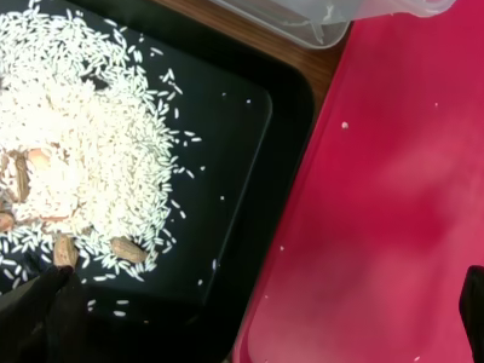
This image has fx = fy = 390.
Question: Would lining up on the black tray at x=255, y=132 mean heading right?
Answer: no

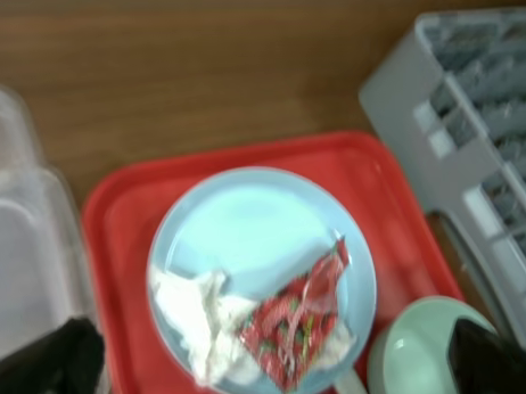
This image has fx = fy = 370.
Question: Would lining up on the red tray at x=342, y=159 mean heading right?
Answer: yes

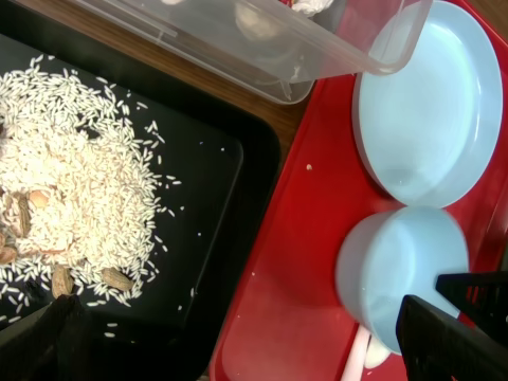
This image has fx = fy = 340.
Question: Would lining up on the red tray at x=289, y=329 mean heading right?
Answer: yes

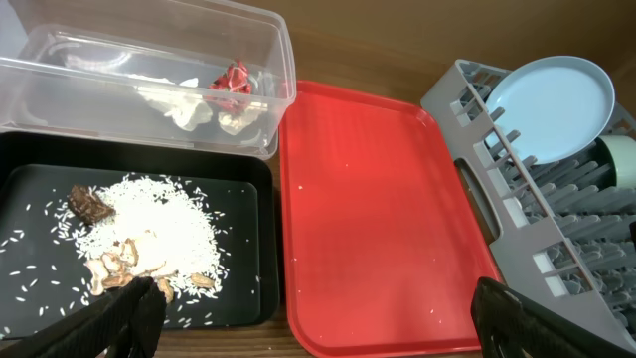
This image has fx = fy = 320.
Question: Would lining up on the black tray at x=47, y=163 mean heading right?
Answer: no

